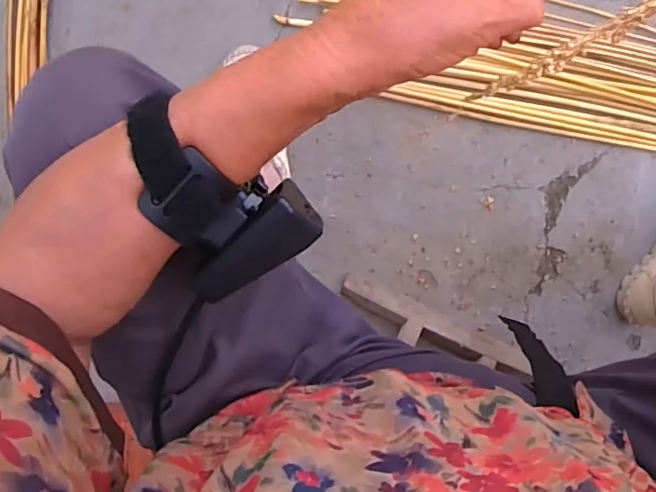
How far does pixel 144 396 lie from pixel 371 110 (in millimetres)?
450

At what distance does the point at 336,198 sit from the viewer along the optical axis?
70.7 cm

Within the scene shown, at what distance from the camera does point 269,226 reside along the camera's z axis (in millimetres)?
272

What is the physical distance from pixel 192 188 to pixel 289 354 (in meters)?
0.183

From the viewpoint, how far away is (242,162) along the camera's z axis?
24.3 cm

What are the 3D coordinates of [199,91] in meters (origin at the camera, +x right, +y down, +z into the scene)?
(-0.056, -0.062, 0.232)

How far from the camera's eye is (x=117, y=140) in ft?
0.770

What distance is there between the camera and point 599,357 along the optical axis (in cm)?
68.6

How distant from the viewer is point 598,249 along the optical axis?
2.170ft

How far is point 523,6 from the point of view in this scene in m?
0.222

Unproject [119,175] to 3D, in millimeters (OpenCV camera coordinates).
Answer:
(-90, -26, 232)

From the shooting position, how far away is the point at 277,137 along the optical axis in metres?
0.240

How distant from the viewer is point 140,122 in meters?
0.239

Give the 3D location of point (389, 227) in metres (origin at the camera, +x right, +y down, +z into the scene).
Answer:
(0.075, -0.023, 0.698)
